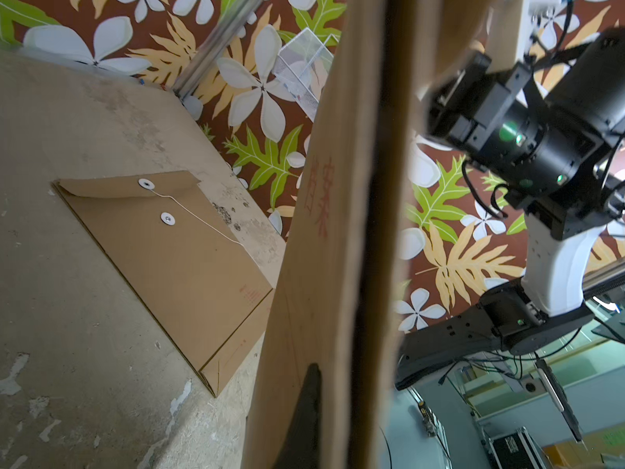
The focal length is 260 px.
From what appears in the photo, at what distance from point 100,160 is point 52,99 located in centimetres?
10.6

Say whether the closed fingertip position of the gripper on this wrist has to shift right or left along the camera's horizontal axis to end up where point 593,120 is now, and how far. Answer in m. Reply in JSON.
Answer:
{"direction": "right", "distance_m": 0.221}

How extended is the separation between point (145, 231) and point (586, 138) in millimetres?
539

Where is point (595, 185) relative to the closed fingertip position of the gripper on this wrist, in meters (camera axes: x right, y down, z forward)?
(0.253, -0.091, 0.129)

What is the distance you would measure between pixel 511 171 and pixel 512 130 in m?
0.038

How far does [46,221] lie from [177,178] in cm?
23.2

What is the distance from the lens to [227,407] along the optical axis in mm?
374

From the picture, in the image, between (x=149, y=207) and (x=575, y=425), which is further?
(x=575, y=425)

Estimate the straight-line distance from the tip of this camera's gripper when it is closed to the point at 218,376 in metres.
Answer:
0.350

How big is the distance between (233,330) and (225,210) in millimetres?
266

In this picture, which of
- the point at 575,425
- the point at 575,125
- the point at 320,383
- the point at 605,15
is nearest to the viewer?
the point at 320,383

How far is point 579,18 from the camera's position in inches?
19.37

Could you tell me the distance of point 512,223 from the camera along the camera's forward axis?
62.6 centimetres

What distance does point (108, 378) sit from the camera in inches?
11.62

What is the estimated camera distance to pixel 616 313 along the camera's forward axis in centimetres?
58.9

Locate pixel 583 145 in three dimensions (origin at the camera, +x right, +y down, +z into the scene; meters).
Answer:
(0.239, -0.073, 0.218)

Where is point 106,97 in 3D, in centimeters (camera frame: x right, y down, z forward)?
(-38.5, -24.1, 51.1)

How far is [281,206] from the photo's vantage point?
2.631 feet

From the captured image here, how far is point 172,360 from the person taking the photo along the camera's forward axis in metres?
0.353

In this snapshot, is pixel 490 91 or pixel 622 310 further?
pixel 622 310

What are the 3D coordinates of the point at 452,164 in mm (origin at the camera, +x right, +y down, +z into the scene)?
(345, -161, 628)

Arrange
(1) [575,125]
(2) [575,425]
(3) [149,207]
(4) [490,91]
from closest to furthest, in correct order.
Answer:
(4) [490,91]
(1) [575,125]
(3) [149,207]
(2) [575,425]

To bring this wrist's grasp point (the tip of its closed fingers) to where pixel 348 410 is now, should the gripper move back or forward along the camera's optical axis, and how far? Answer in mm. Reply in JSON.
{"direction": "back", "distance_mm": 24}

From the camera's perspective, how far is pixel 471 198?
0.637 m

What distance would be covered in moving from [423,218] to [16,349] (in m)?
0.720

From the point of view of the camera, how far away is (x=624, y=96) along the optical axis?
18.6cm

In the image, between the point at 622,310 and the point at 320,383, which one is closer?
the point at 320,383
